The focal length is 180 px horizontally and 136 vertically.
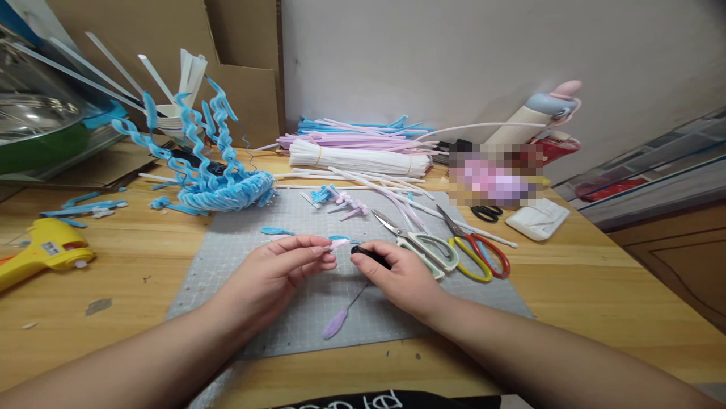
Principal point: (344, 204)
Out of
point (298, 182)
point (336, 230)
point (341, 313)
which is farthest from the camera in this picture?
point (298, 182)

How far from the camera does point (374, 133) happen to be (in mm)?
440

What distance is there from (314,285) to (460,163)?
460mm

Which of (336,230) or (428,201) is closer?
(336,230)

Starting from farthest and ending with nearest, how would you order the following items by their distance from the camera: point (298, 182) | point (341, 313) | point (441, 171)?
point (441, 171)
point (298, 182)
point (341, 313)

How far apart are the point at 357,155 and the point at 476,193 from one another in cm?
29.6

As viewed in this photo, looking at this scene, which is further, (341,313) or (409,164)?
(409,164)

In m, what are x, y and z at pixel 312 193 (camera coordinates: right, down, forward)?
(-0.059, -0.027, 0.335)

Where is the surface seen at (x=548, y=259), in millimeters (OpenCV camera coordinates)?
(348, 126, 307)

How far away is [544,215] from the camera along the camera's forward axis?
354 mm

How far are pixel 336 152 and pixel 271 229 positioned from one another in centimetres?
24.3

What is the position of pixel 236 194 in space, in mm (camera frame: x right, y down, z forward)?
(-140, -16, 234)

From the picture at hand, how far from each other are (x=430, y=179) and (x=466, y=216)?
13.8 cm

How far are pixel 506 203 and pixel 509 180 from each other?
0.207 ft

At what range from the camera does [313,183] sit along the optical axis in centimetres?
37.0

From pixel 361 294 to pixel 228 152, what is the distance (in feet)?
1.010

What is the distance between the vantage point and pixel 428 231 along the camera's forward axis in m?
0.319

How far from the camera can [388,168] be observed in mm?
387

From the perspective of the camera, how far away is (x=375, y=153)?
38.7 cm

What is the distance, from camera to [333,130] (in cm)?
43.2

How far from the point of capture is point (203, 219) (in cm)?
28.4

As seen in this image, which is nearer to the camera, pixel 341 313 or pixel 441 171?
pixel 341 313

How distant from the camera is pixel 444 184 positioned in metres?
0.439
